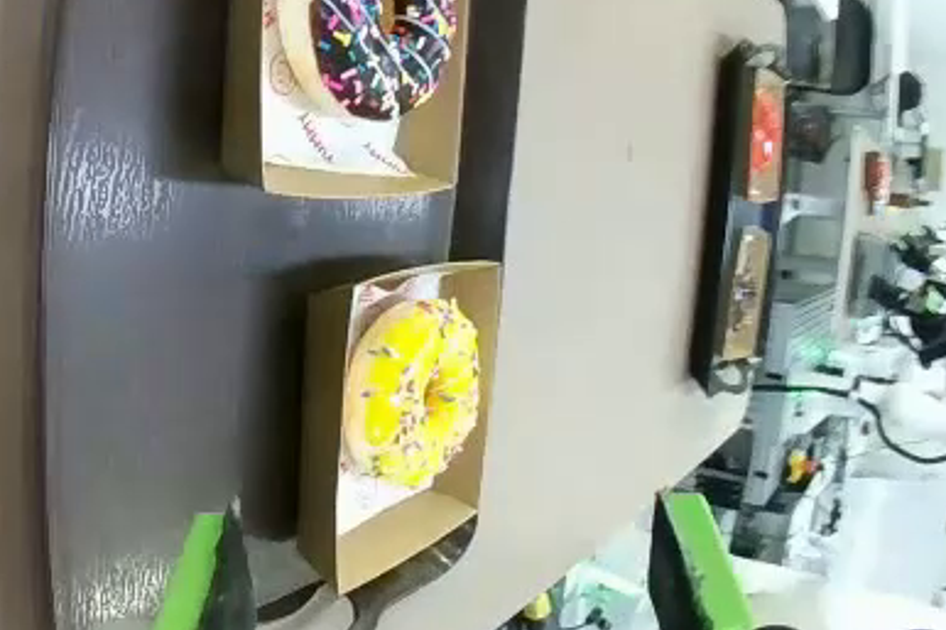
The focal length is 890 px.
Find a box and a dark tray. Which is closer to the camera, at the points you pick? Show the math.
Box: at (354, 557), depth ≈ 41.0 cm
Dark tray: at (180, 270), depth ≈ 33.2 cm
Comparison: 33.2 < 41.0
Closer to the camera: dark tray
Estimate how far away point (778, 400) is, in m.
2.332
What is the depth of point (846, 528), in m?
2.546
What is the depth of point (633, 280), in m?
0.743
